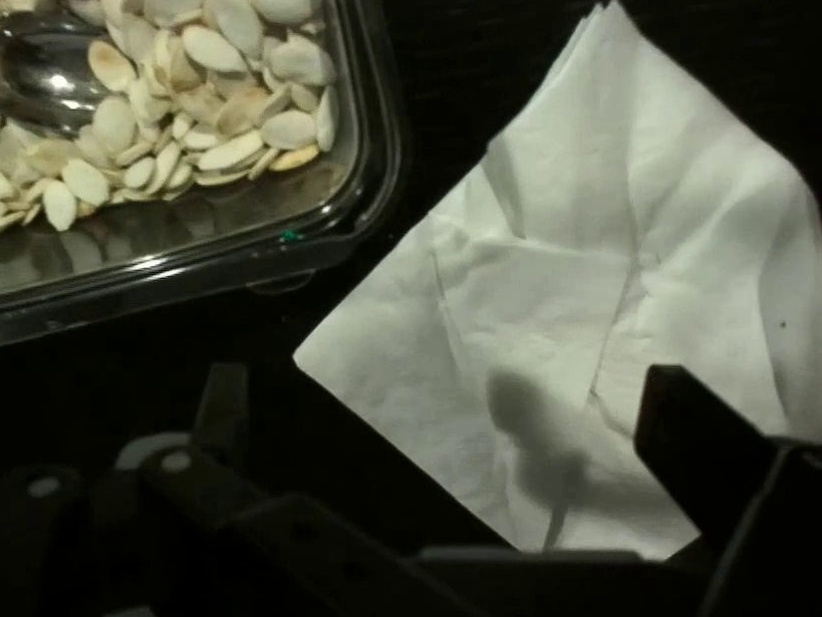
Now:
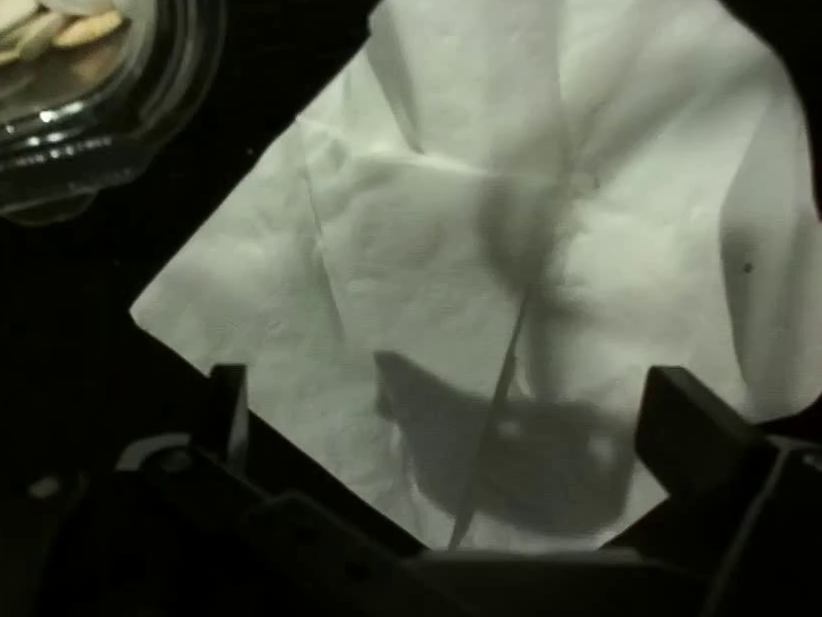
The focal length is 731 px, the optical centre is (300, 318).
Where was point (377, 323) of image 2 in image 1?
[485, 367]
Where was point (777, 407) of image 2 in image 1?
[813, 434]
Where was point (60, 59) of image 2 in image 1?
[272, 178]
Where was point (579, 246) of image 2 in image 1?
[646, 307]
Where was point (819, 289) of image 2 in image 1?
out of view
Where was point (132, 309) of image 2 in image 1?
[294, 355]
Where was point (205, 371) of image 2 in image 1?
[348, 404]
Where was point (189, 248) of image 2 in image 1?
[340, 308]
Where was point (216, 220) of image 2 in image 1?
[363, 287]
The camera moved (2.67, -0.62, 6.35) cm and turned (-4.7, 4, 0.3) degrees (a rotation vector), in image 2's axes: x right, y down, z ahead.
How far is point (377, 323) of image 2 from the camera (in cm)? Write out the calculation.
Same point in image 1: (485, 367)
Lens distortion: small
With the camera's turn undone = (485, 367) rotated by (4.7, -4, -0.3) degrees = (431, 306)
Disparity in x = 431 − 377 = 54 px
Pixels from centre = 431 − 300 = 131 px
Depth = (focal length × move right − pixels from centre × move ahead) / disparity = (731 × 2.67 − 131 × 6.35) / 54 = (1951.77 − 831.85) / 54 = 1119.92 / 54 = 20.7 cm
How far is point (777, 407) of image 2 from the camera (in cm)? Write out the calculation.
Same point in image 1: (813, 434)
Lens distortion: small
With the camera's turn undone = (813, 434) rotated by (4.7, -4, -0.3) degrees = (736, 367)
Disparity in x = 736 − 777 = -41 px
Pixels from centre = 736 − 300 = 436 px
Depth = (focal length × move right − pixels from centre × move ahead) / disparity = (731 × 2.67 − 436 × 6.35) / (-41) = (1951.77 − 2768.6) / (-41) = -816.83 / (-41) = 19.9 cm
